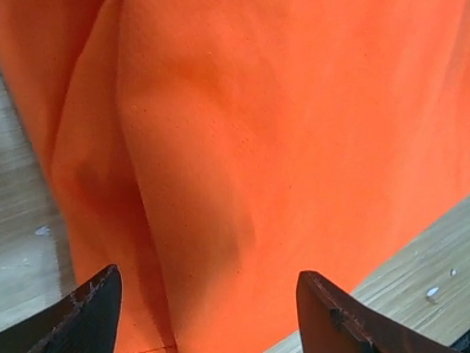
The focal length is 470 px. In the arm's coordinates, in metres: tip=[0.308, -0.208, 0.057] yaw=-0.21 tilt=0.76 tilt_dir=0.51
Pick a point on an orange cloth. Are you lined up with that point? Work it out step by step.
Orange cloth: pixel (251, 110)
Going straight down, the gripper lands at: (202, 270)
Offset right in the picture ~ 0.021 m
Offset up in the picture ~ 0.049 m
Picture right, in the arm's axes = (cos(yaw), sin(yaw)) = (cos(-0.21), sin(-0.21)) = (0.978, -0.208)
Picture up, in the arm's axes = (-sin(yaw), cos(yaw)) = (0.208, 0.978)
Move = offset right * picture right + offset up * picture up = 0.021 * (0.978, -0.208) + 0.049 * (0.208, 0.978) = (0.031, 0.044) m
Target = tip + move = (0.308, -0.208) + (0.031, 0.044) = (0.339, -0.164) m
Distance to move = sqrt(0.031**2 + 0.044**2) = 0.054 m
Lined up (within 0.02 m)? 0.054 >= 0.02, so no
